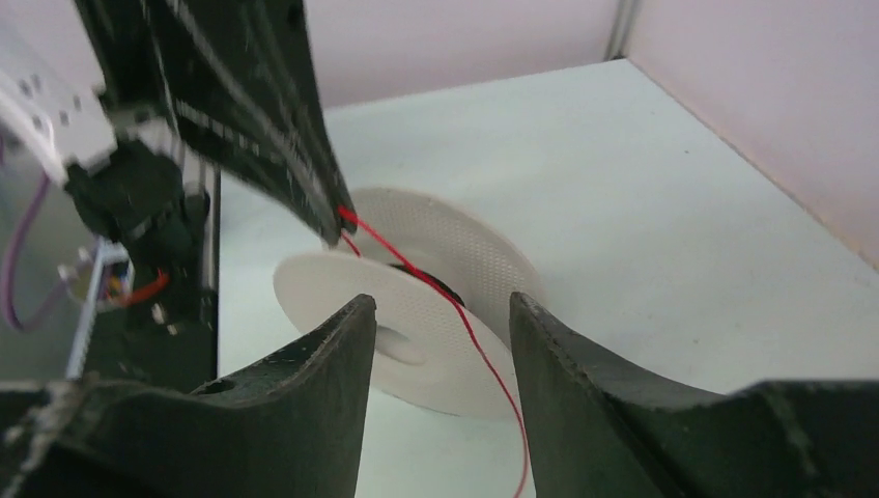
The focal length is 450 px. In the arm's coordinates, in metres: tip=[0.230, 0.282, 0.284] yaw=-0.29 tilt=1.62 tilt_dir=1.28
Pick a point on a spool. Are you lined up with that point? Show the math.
Spool: pixel (342, 285)
Spot straight below the gripper: below the image
Error right in the image ≈ -0.061 m
Error up in the image ≈ 0.088 m
Image right, in the arm's axes = (cos(yaw), sin(yaw)) = (cos(-0.29), sin(-0.29)) = (0.958, -0.286)
Image up, in the arm's axes = (-sin(yaw), cos(yaw)) = (0.286, 0.958)
Move = error right * image right + error up * image up = -0.061 * (0.958, -0.286) + 0.088 * (0.286, 0.958) = (-0.033, 0.102) m
New position = tip + move = (0.230, 0.282) + (-0.033, 0.102) = (0.197, 0.384) m
Distance to move = sqrt((-0.033)^2 + 0.102^2) = 0.107 m
Lined up (within 0.02 m)? 0.107 >= 0.02, so no
